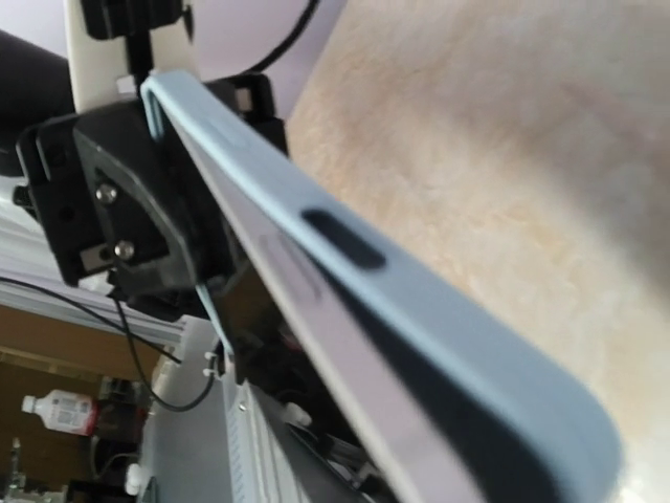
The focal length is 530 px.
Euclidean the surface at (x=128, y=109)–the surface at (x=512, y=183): 18 cm.
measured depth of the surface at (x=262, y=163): 9 cm.
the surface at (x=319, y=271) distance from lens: 8 cm.
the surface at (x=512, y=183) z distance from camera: 26 cm.
